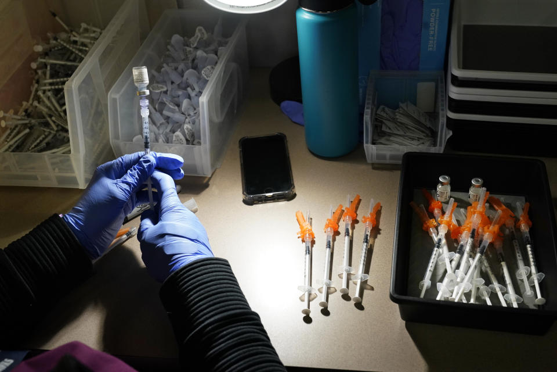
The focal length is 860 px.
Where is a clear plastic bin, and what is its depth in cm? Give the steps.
Pixel: (209, 101)
Endpoints: (156, 150), (225, 14)
Apparent span = sqrt((225 - 156)**2 + (150 - 14)**2) = 153 px
Actual span ~ 23.0 cm
Distance from the camera = focal length * actual span / apparent span = 860 * 23.0 / 153 = 129.3 cm
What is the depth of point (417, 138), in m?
1.25
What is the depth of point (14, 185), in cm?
126.0
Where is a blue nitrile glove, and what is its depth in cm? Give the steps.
Pixel: (115, 197)
Endpoints: (76, 236), (159, 154)
Apparent span = sqrt((159 - 76)**2 + (236 - 154)**2) = 117 px
Actual span ~ 15.5 cm
Distance from the camera = focal length * actual span / apparent span = 860 * 15.5 / 117 = 113.9 cm
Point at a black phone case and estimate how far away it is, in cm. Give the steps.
Pixel: (271, 194)
Endpoints: (260, 135), (270, 201)
Apparent span = sqrt((270 - 260)**2 + (201 - 135)**2) = 67 px
Actual span ~ 9.4 cm
Distance from the camera = focal length * actual span / apparent span = 860 * 9.4 / 67 = 120.7 cm
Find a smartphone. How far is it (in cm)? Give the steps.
Pixel: (266, 169)
Endpoints: (261, 135), (270, 201)
Apparent span = sqrt((270 - 261)**2 + (201 - 135)**2) = 67 px
Actual span ~ 9.7 cm
Distance from the camera = focal length * actual span / apparent span = 860 * 9.7 / 67 = 124.5 cm
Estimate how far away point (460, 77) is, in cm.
116.3
